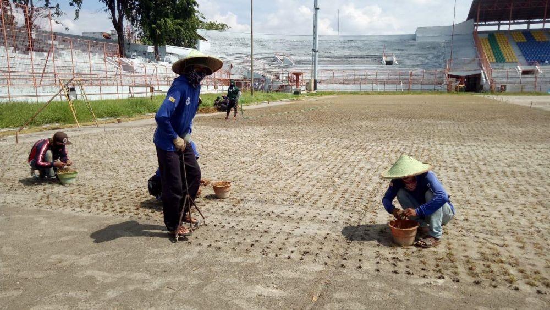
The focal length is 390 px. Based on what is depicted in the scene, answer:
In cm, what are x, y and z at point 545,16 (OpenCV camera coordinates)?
(3578, -1827, 5103)

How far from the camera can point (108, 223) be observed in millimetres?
4680

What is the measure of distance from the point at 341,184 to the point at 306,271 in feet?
9.87

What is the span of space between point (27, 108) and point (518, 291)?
54.0ft

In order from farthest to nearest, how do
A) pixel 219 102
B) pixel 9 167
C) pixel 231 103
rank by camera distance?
pixel 219 102, pixel 231 103, pixel 9 167

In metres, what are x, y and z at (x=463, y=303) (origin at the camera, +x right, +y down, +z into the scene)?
(1.43, 1.13, 2.92)

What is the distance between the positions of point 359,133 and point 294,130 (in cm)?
219

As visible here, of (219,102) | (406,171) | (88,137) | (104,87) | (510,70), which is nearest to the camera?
(406,171)

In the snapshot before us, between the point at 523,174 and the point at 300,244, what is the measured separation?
16.2 ft

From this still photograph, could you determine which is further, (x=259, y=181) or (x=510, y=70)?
(x=510, y=70)

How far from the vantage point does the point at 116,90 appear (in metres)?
25.4

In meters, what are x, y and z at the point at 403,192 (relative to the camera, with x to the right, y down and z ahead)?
(1.42, 0.42, 4.25)

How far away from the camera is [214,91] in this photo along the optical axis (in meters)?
35.5

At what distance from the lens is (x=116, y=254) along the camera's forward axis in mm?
3852

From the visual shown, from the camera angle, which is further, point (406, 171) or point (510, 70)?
point (510, 70)

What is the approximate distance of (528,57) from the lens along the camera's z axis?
161 feet

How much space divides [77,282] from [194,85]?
2.18 m

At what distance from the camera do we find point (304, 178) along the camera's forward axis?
21.9 ft

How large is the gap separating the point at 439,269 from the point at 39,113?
14999 millimetres

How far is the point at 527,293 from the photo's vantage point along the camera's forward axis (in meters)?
3.03

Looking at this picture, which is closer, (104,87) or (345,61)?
(104,87)

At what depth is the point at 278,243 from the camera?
160 inches

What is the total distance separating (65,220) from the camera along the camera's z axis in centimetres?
479
